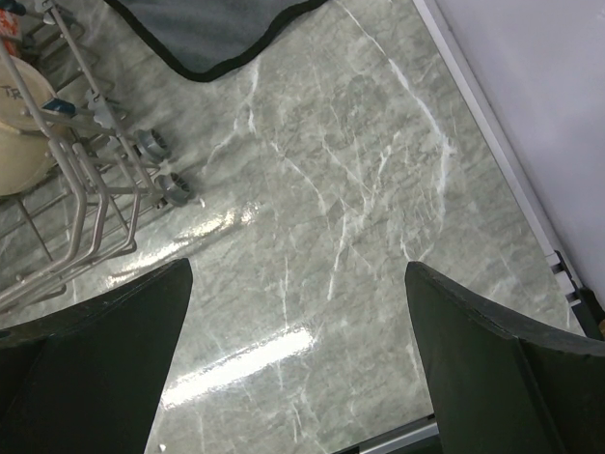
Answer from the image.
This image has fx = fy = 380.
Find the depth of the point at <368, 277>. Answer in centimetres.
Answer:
35.7 cm.
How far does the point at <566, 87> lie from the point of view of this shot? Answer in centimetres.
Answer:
I'd say 24.7 cm.
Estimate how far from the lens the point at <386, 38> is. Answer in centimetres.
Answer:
The point at <386, 38> sits about 34.0 cm away.
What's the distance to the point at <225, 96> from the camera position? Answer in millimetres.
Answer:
That's 368 mm.
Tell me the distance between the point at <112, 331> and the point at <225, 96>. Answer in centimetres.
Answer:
They're about 31.5 cm apart.
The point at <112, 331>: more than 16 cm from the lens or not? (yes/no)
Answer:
No
